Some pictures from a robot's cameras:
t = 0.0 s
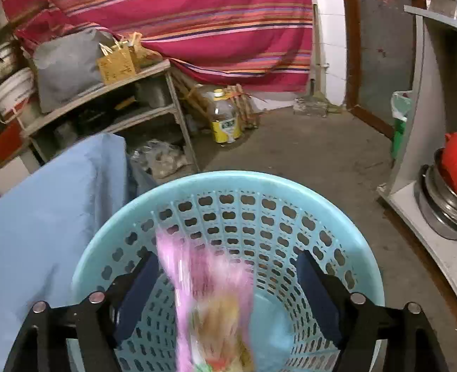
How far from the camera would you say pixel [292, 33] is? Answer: approximately 110.5 cm
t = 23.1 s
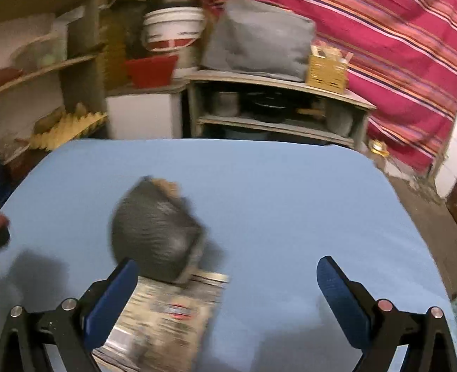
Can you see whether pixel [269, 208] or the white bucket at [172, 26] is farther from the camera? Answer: the white bucket at [172, 26]
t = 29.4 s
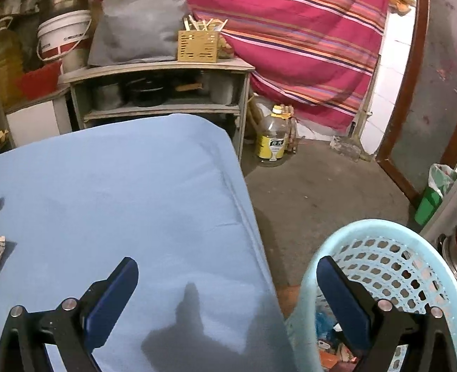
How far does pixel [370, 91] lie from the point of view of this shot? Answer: approximately 126.3 cm
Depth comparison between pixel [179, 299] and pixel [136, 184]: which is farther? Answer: pixel [136, 184]
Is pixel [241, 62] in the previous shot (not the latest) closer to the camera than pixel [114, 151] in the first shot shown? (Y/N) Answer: N
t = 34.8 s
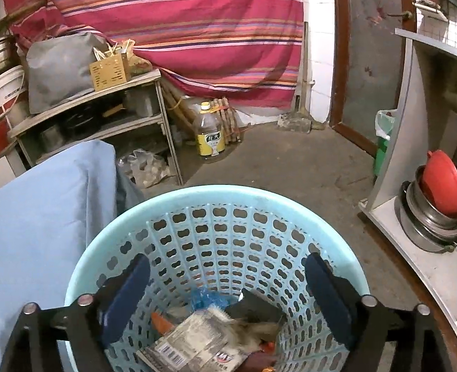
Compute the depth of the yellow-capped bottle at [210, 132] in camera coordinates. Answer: approximately 114.8 cm
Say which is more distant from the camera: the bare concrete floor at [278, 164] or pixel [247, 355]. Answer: the bare concrete floor at [278, 164]
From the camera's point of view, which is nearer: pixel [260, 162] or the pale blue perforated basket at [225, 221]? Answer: the pale blue perforated basket at [225, 221]
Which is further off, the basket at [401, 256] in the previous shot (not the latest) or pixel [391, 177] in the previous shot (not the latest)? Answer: pixel [391, 177] in the previous shot (not the latest)
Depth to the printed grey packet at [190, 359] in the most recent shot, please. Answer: approximately 18.6 cm
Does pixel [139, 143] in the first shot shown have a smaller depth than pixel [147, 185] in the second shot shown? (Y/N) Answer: N
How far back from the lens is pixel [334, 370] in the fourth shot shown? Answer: approximately 10.5 cm
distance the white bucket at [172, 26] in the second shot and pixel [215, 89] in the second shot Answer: approximately 38.1 cm
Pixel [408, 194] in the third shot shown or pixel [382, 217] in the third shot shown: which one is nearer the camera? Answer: pixel [382, 217] in the third shot shown
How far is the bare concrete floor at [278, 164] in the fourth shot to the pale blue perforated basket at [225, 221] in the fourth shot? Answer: approximately 97.9 cm
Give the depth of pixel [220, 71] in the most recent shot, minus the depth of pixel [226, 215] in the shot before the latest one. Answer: 96.4 cm
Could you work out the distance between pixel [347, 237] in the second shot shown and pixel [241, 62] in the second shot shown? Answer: approximately 86.1 cm
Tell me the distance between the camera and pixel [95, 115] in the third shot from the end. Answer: approximately 74.4 cm
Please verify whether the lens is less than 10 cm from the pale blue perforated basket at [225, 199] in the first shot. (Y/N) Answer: N
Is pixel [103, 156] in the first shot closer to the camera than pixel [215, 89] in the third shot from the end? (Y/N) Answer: Y
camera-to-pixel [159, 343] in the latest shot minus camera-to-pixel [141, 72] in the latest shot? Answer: approximately -69.0 cm
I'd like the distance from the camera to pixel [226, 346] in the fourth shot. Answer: approximately 20.6 cm
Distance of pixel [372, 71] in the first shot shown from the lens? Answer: approximately 101.6 cm
